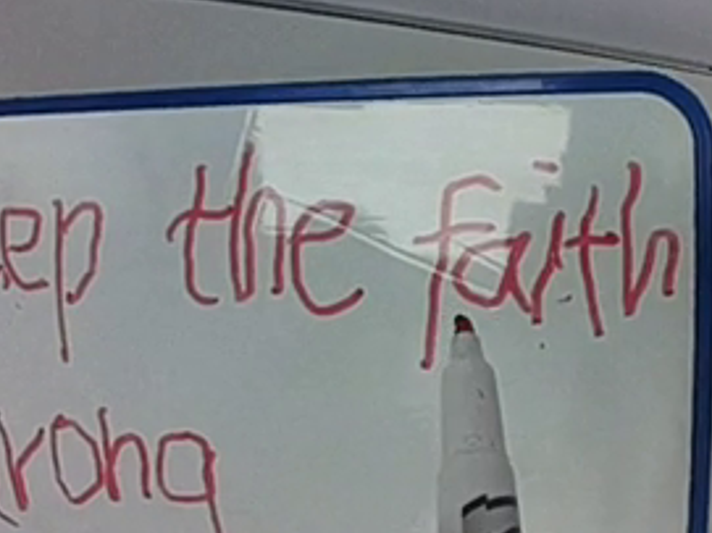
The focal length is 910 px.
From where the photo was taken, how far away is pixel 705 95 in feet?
1.82

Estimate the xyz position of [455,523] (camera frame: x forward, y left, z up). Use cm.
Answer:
(10.5, -1.1, -3.1)

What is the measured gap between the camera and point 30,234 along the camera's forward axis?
29.3 cm

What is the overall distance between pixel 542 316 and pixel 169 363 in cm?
11.9

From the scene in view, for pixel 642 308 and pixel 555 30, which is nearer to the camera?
pixel 642 308

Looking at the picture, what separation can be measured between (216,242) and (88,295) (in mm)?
52

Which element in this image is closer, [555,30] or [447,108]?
[447,108]

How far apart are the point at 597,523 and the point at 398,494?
6.1 cm

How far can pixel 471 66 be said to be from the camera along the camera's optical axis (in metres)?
0.62

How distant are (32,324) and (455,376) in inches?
8.26

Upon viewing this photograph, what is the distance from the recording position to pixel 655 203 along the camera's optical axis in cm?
23.8

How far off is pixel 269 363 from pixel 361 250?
47mm

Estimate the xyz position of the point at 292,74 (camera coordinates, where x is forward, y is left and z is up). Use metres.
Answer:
(0.639, 0.046, 0.136)

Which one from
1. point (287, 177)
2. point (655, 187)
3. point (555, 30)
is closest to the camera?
point (655, 187)

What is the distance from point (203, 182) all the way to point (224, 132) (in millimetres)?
17

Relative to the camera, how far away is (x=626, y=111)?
0.23m

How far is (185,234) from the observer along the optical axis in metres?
0.28

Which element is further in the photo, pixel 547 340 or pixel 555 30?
pixel 555 30

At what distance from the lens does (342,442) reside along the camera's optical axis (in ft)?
0.91

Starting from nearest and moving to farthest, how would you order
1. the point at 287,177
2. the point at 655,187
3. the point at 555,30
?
the point at 655,187
the point at 287,177
the point at 555,30

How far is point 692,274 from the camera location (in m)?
0.24

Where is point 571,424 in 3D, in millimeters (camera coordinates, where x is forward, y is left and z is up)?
(256, -62, -47)

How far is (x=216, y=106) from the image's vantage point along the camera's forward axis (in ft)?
0.87
